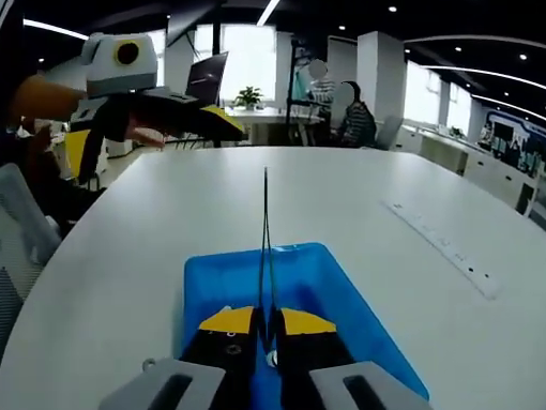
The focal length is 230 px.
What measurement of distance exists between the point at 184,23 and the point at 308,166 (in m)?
0.84

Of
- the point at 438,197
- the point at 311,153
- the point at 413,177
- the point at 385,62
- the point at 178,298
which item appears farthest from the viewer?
the point at 385,62

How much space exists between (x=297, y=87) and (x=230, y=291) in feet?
6.50

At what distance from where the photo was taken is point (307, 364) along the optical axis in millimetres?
61

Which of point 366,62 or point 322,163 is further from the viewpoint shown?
point 366,62

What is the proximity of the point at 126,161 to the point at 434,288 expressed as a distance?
402.3cm

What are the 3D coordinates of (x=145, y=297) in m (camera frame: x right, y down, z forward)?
(-0.127, 0.092, 0.186)

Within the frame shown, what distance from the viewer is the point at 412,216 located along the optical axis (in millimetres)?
364

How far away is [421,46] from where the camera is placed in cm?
309.6

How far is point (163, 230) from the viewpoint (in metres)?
0.29

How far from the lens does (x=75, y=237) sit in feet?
0.82

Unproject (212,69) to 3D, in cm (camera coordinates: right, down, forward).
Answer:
(-24.5, -55.7, 78.1)

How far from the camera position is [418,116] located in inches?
164.80

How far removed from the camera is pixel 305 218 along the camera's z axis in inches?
13.50

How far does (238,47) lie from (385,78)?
2.84 m

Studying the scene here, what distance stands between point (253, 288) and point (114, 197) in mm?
367

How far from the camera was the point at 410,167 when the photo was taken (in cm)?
69.6

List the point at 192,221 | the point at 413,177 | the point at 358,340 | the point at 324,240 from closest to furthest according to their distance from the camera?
the point at 358,340, the point at 324,240, the point at 192,221, the point at 413,177

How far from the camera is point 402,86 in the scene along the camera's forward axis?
3.46m

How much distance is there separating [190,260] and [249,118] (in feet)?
6.98

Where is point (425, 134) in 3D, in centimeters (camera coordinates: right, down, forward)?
(205.9, -95.7, 244.0)

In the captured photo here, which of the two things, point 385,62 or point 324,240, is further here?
point 385,62

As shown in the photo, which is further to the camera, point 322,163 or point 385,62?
point 385,62
